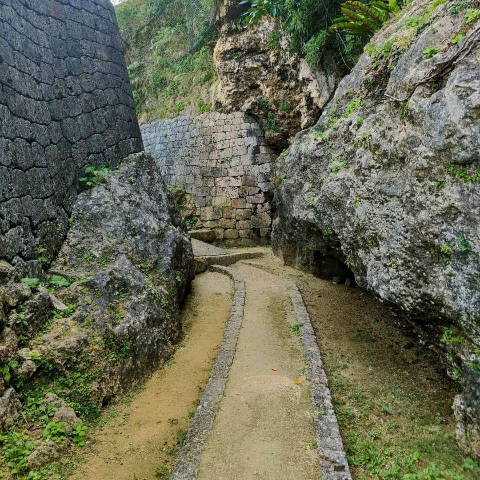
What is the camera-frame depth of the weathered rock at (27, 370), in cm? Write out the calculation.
Edge pixels: (33, 361), (21, 377)
True size across the view ≈ 20.8 cm
Size in the image = √((33 − 21)² + (377 − 361)²) = 20 px
Focal length ≈ 350 px
Distance from the camera = focal length × true size / size in the image = 350 × 20.8 / 20 = 364.0 cm
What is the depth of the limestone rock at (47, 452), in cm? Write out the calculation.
Edge pixels: (55, 442), (29, 468)
True size across the view ≈ 31.4 cm
Size in the image = √((55 − 29)² + (468 − 442)²) = 37 px
Distance from the camera = focal length × true size / size in the image = 350 × 31.4 / 37 = 297.0 cm
